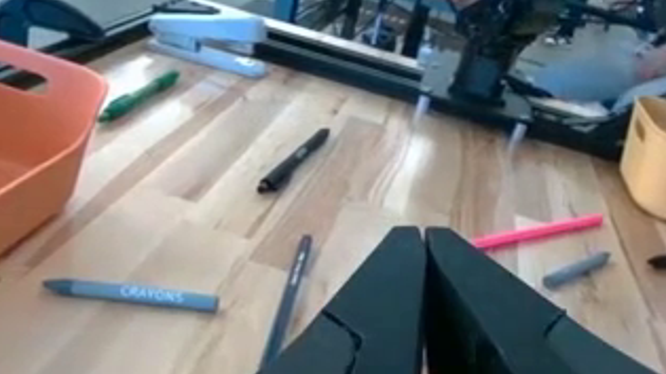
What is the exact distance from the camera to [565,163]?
0.686 metres

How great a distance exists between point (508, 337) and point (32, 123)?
42.0 cm

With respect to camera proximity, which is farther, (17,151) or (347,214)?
(347,214)

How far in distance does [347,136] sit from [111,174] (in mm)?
225

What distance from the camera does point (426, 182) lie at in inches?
22.70

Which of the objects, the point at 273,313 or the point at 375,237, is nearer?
the point at 273,313

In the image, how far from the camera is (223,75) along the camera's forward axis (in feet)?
2.292

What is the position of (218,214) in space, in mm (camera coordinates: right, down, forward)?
(-75, 17, 461)

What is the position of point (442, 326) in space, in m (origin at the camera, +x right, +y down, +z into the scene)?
(0.014, 0.017, 0.086)

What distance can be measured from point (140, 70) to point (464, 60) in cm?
33.8

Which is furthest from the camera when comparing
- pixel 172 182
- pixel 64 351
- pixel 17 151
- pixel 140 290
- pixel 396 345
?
pixel 172 182

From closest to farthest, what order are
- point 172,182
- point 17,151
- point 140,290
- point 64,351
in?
1. point 64,351
2. point 140,290
3. point 17,151
4. point 172,182

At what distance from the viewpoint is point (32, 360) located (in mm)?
316

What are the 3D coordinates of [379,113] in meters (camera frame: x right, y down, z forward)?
(0.049, -0.077, 0.702)

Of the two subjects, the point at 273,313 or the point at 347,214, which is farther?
the point at 347,214

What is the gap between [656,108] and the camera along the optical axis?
2.188ft

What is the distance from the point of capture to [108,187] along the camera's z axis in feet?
1.515

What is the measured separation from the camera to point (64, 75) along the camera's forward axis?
419 mm

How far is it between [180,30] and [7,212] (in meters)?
0.407

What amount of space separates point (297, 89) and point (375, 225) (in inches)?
10.27

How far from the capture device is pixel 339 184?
21.18 inches

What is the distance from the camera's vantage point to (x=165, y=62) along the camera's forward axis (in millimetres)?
696

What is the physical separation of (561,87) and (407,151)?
9.71 inches
